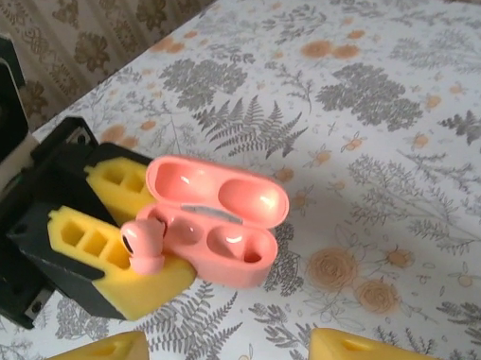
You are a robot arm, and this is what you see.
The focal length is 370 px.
Sliding the camera sideways to get the coral-pink earbud near (142, 235) out of the shot quickest, which way should it move, right or left?
=> Right
From the viewpoint of someone looking out from the camera, is the coral-pink earbud near (142, 235) on their left or right?
=> Left
